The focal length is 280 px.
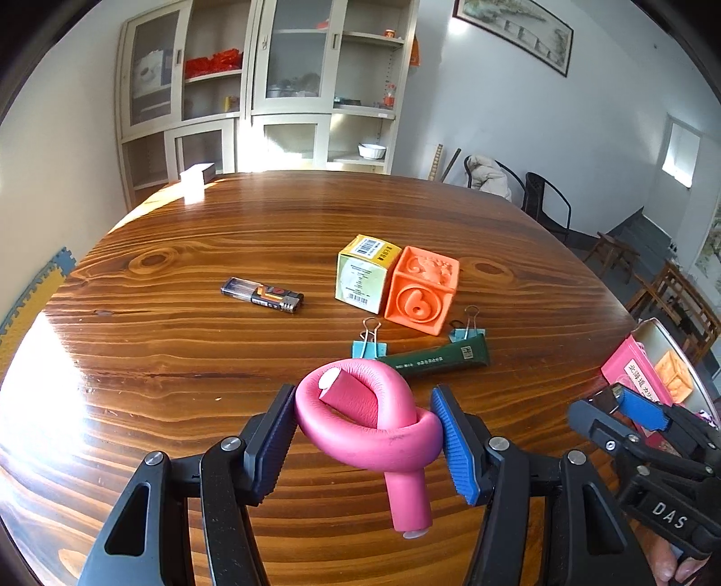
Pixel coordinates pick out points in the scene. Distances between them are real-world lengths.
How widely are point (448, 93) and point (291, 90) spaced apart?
3.625 feet

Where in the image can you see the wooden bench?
[614,251]

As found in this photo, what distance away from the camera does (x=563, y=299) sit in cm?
33.6

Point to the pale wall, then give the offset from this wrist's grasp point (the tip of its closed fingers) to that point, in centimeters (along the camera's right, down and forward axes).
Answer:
[495, 104], offset (100.9, -168.4, 136.5)

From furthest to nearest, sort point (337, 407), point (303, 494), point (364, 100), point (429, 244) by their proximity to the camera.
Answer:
point (364, 100)
point (429, 244)
point (303, 494)
point (337, 407)

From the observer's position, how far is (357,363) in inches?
4.65

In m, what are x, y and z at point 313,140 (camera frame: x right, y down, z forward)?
(-0.291, -0.993, 1.310)

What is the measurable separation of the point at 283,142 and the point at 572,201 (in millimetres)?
2887

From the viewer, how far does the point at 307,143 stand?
1319mm

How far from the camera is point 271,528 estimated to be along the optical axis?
0.12 meters

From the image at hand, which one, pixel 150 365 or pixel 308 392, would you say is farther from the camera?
pixel 150 365

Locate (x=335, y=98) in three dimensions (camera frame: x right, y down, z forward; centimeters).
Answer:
(-17.6, -129.3, 126.2)

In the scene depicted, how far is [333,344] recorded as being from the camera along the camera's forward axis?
0.22 m

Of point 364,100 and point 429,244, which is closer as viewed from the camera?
point 429,244

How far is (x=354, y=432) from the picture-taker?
0.09 metres

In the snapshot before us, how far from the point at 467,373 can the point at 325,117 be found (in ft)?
4.96

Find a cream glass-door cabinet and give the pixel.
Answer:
(270, 80)

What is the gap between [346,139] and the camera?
1.54 m

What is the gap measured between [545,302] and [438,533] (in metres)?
0.32

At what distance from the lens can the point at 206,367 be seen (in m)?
0.19

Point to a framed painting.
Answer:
(513,31)
